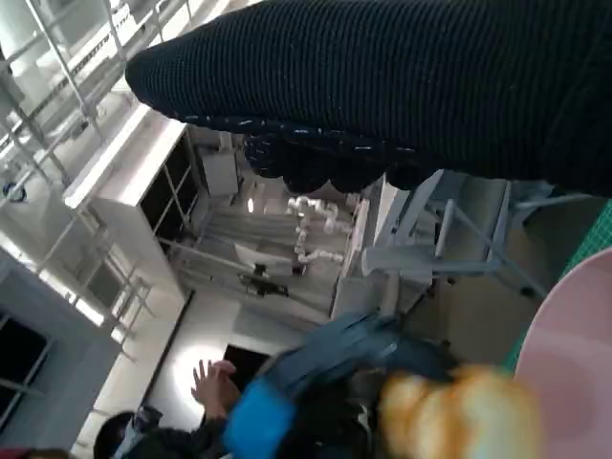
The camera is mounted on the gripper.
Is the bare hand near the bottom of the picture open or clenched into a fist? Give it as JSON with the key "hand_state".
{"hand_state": "open"}
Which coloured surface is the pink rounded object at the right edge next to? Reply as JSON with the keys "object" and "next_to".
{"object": "pink rounded object", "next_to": "green surface"}
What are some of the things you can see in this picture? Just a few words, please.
Black ribbed glove, white robot arm, bare hand, pink rounded object, metal railings
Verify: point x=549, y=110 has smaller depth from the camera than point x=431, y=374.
yes
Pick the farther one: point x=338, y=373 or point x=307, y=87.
point x=338, y=373
